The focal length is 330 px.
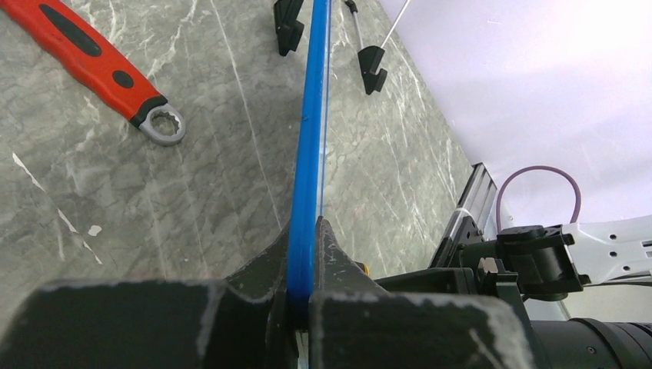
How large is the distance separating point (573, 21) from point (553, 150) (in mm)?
221

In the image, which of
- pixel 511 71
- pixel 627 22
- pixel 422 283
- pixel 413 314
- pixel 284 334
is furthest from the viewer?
pixel 511 71

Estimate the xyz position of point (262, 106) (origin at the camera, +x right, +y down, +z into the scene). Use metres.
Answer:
(-0.063, -0.081, 0.334)

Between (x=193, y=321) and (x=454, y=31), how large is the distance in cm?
69.5

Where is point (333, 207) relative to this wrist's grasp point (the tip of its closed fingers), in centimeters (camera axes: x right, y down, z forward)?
(1.5, 0.5, 20.9)

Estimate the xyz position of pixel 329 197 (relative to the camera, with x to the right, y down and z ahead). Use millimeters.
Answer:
(5, 12, 359)

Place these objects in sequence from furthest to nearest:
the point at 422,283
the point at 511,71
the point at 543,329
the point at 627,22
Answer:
the point at 511,71 → the point at 627,22 → the point at 422,283 → the point at 543,329

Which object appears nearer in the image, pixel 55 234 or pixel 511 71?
pixel 55 234

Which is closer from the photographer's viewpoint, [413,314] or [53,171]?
[413,314]

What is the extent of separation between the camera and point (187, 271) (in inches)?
9.33

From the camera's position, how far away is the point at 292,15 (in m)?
0.373

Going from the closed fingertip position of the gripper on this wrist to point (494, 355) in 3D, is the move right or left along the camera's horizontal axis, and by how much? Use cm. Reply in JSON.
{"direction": "right", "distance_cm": 2.2}

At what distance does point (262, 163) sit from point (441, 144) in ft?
1.311

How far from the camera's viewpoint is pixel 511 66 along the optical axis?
1.920ft

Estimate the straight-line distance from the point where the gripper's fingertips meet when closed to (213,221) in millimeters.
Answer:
140

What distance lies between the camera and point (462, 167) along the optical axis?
2.070 ft

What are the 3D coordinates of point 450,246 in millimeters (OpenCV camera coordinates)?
(188, 90, 497)

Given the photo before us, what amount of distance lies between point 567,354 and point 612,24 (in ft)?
1.864

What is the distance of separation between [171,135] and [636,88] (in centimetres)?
66.5

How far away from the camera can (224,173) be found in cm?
28.2

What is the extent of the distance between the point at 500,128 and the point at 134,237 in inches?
25.65

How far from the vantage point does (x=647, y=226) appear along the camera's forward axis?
33.9 centimetres

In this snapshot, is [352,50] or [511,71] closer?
[352,50]

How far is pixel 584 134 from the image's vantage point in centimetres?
57.7

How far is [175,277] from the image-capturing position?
0.231 m

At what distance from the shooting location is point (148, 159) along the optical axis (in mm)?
242

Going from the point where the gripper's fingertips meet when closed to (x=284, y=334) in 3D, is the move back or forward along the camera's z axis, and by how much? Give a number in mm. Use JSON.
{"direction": "back", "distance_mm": 85}
